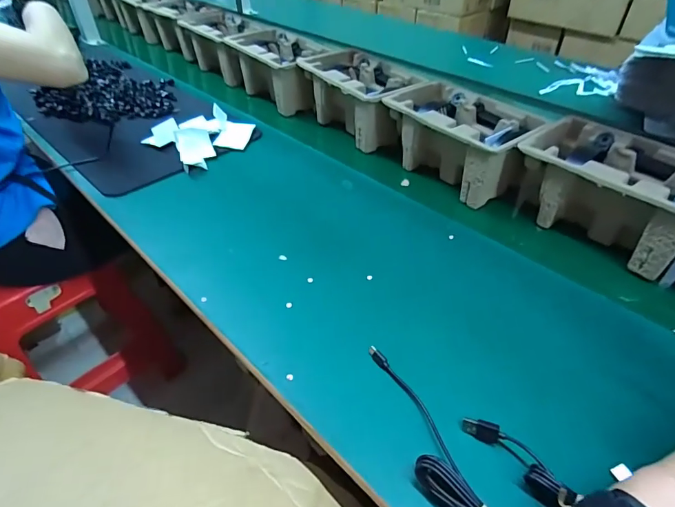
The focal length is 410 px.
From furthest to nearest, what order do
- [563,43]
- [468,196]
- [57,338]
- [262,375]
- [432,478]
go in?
1. [563,43]
2. [57,338]
3. [468,196]
4. [262,375]
5. [432,478]

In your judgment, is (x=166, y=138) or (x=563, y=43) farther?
(x=563, y=43)

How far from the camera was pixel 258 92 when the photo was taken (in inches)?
36.24

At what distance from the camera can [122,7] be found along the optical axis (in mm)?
1236

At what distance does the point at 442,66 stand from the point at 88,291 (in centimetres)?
104.2

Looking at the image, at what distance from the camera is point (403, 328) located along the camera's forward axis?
0.481 metres

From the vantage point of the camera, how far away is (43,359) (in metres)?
1.273

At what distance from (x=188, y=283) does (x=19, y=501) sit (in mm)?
243

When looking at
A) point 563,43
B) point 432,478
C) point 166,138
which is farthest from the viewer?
point 563,43

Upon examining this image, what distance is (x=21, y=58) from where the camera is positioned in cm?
58.6

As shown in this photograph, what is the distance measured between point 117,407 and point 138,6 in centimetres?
115.8

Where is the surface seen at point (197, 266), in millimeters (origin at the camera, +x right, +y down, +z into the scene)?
(-177, 17, 518)

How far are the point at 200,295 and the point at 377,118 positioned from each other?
42.0 centimetres

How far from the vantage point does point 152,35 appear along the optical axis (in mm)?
1204

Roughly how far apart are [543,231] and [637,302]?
0.485 feet

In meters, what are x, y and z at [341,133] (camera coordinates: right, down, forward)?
(0.009, -0.236, 0.809)

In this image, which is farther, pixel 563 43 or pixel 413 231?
pixel 563 43

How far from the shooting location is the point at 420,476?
32.5cm

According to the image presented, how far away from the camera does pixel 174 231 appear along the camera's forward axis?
572 mm

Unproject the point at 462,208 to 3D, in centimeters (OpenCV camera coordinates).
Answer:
(19.1, -6.9, 62.6)

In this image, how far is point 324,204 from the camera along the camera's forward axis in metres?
0.618

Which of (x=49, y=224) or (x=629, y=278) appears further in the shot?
(x=49, y=224)

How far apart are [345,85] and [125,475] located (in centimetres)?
61.7
